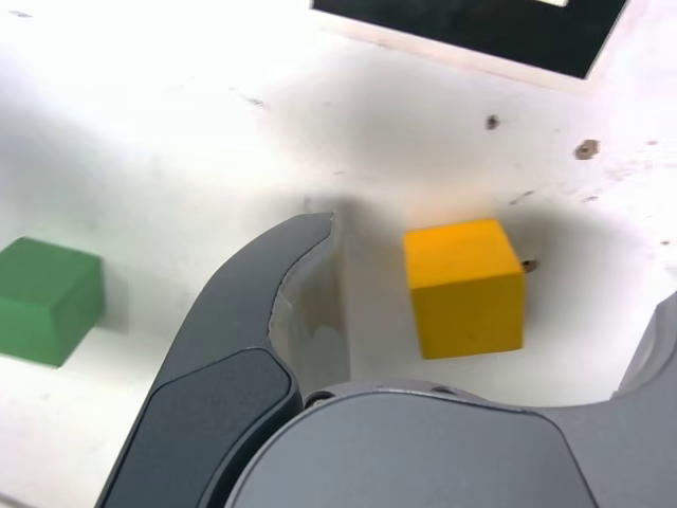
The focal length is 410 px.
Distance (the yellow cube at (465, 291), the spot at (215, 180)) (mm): 111
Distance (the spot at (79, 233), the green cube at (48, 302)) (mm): 36
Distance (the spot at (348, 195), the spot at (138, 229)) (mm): 101
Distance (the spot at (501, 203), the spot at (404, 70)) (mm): 67
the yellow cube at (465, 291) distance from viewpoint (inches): 5.6
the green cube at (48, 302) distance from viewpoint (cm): 17.7
